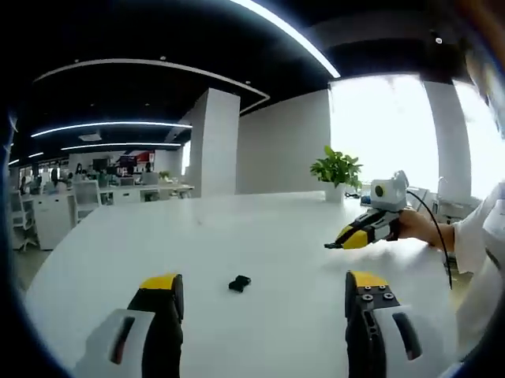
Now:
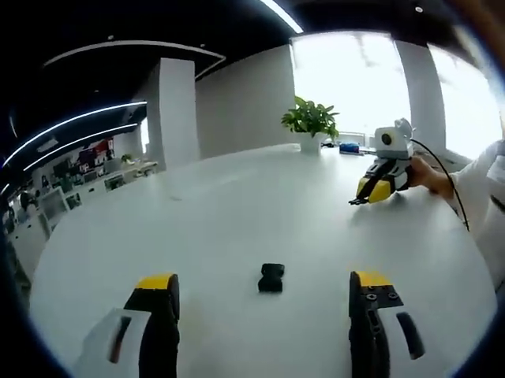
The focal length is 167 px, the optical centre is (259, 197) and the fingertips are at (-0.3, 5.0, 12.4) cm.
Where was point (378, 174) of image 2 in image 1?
[362, 224]
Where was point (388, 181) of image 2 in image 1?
[366, 232]
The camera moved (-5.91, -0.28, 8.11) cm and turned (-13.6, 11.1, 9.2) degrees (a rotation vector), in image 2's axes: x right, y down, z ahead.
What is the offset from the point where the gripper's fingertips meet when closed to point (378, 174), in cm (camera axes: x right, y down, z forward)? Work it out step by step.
In image 1: (362, 224)
Lens distortion: too large to triangulate
Depth ≈ 24.3 cm
Right of the camera ≈ 21.4 cm
Down from the camera ≈ -4.2 cm
From the fingertips = (right, down, depth) - fingertips = (21.4, -4.2, 24.3) - (-0.3, 5.0, 12.4) = (21.7, -9.2, 11.9) cm
Between the fingers? no
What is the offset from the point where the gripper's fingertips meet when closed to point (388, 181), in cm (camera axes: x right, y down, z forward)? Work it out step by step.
In image 1: (366, 232)
Lens distortion: too large to triangulate
Depth ≈ 20.5 cm
Right of the camera ≈ 20.4 cm
Down from the camera ≈ -2.5 cm
From the fingertips = (right, down, depth) - fingertips = (20.4, -2.5, 20.5) - (-0.3, 5.0, 12.4) = (20.7, -7.5, 8.1) cm
Between the fingers? no
